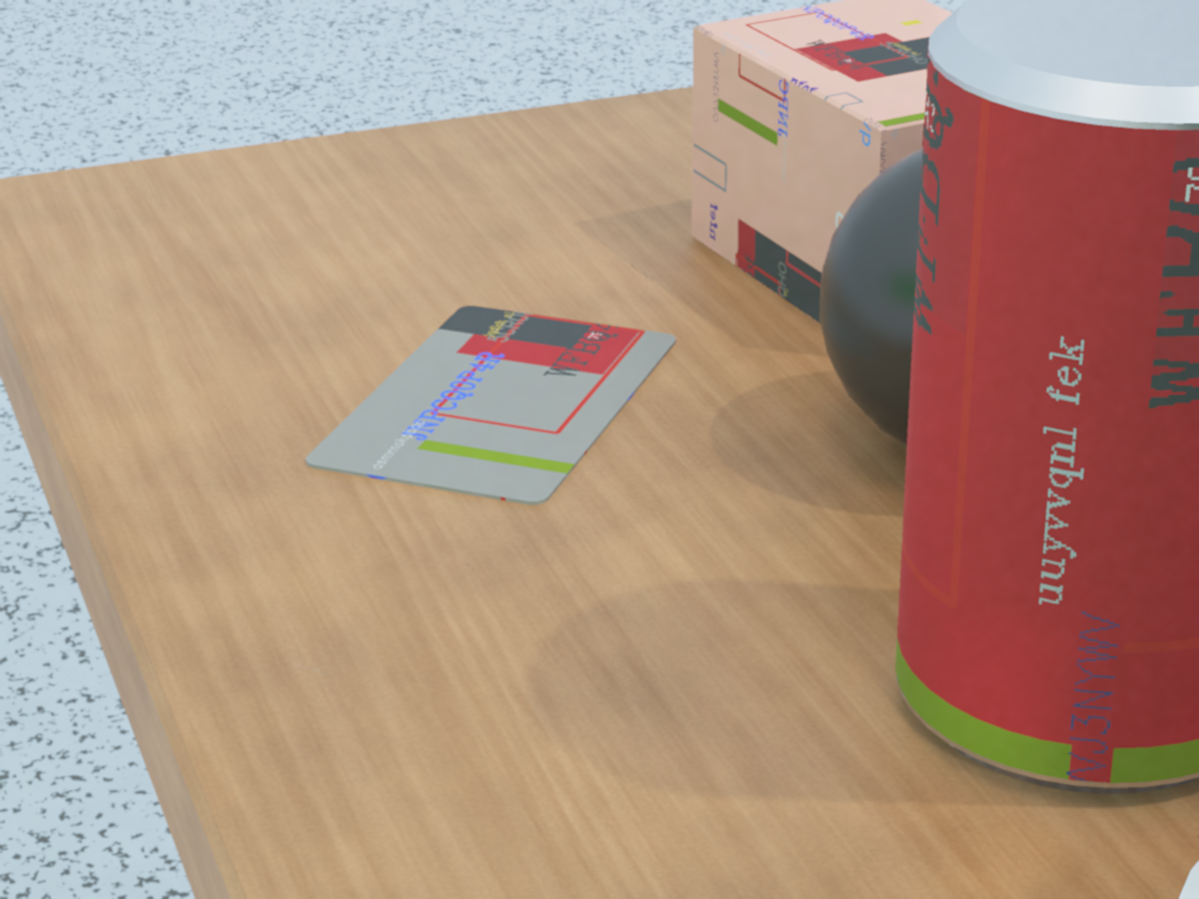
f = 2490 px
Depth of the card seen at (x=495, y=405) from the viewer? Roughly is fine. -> 54 cm
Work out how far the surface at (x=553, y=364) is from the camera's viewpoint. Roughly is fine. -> 56 cm
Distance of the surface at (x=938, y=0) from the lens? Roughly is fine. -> 372 cm
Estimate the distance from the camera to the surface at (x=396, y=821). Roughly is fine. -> 41 cm
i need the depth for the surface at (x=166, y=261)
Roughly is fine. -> 62 cm
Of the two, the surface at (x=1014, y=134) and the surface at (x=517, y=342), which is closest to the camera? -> the surface at (x=1014, y=134)
